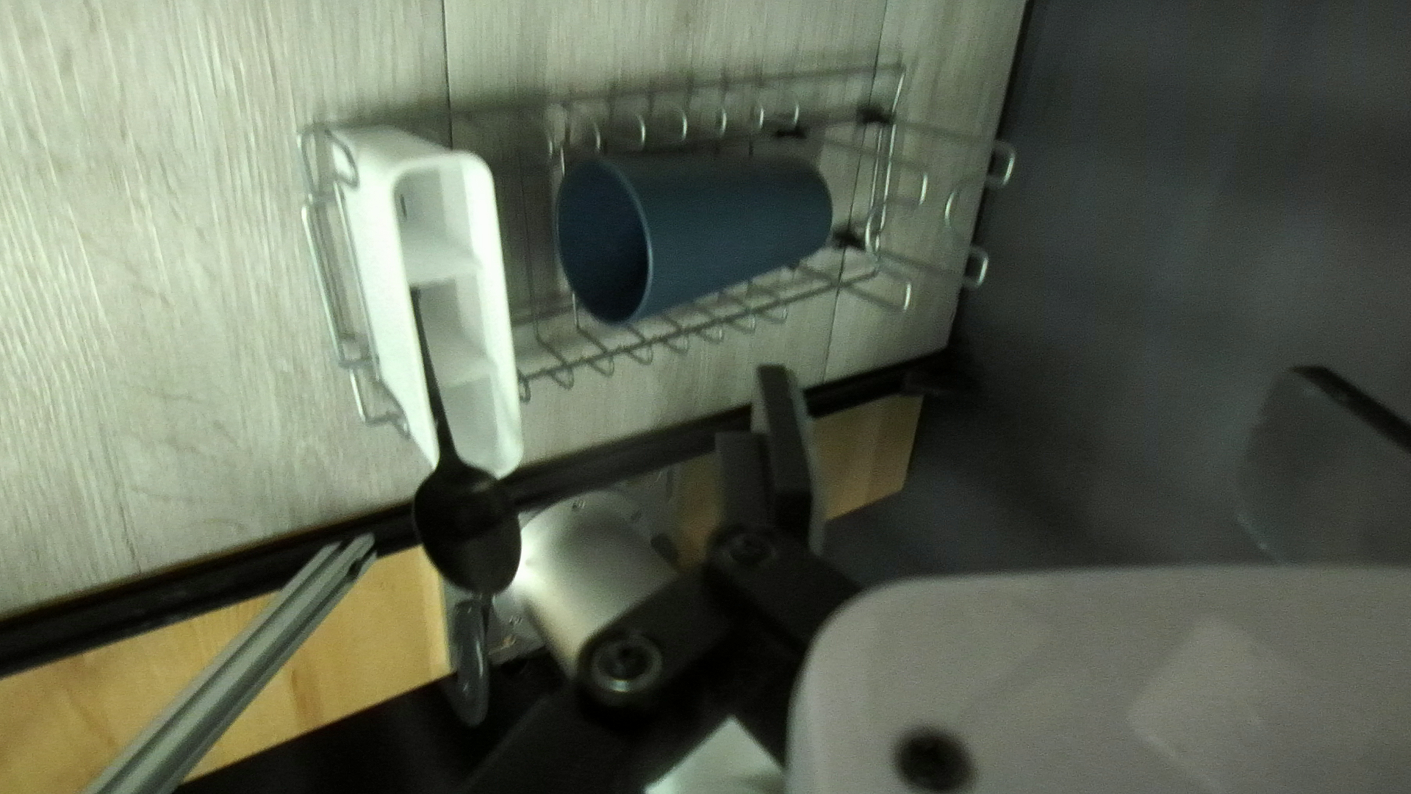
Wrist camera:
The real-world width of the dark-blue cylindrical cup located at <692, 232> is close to 7.6 cm.
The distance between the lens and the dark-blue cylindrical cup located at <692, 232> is 40.2 cm.
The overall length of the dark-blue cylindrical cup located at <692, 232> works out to 16.1 cm.
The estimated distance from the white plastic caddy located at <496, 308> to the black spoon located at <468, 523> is 9.6 cm.
